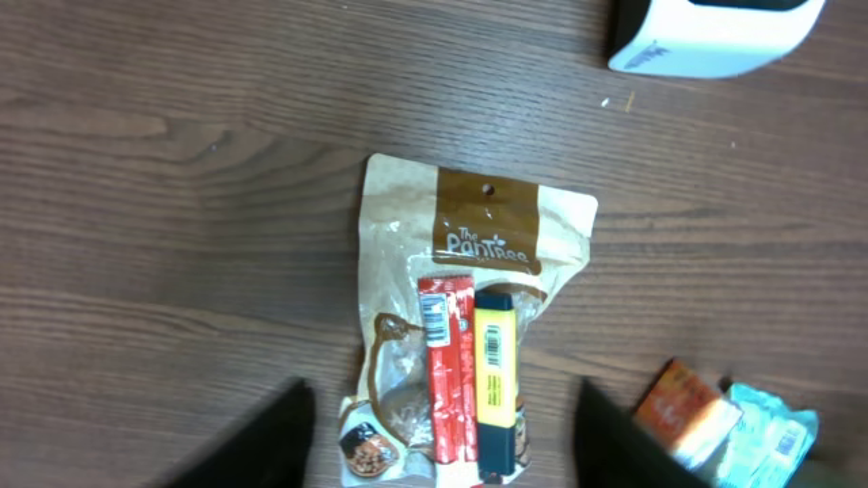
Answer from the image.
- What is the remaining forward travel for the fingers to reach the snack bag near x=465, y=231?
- 17.2 cm
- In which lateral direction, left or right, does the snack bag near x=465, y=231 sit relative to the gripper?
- Right
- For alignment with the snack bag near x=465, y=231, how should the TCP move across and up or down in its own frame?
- 1.9 cm to the right, 3.8 cm down
